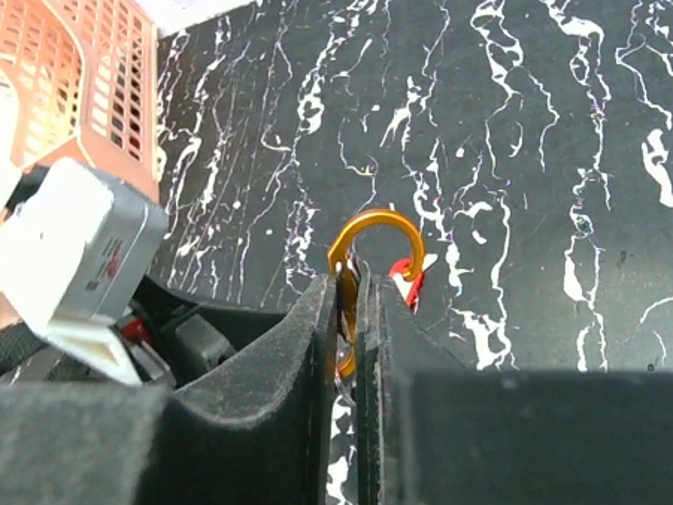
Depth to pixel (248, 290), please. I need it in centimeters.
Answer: Pixel (248, 290) sits about 43.4cm away.
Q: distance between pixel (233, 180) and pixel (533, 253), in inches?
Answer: Looks like 10.4in.
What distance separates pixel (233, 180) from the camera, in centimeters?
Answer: The camera is 49.6cm from pixel (233, 180).
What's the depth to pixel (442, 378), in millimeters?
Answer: I'd estimate 35mm.
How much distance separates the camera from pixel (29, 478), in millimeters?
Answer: I'd say 34mm.
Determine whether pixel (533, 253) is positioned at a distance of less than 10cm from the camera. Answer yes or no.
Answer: No.
